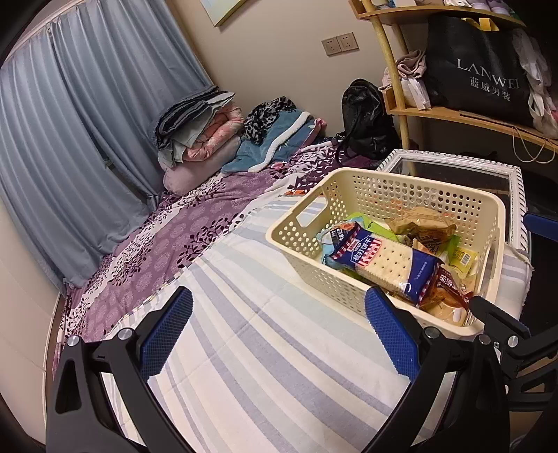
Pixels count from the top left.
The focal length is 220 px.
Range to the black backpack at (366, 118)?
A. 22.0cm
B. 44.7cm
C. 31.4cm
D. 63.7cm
D
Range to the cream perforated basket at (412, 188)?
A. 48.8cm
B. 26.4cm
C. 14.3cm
B
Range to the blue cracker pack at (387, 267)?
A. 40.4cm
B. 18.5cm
B
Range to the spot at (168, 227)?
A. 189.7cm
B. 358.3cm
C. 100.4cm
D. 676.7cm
C
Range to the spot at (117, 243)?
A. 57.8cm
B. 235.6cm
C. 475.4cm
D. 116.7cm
D
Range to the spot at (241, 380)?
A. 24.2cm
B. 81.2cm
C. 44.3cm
A
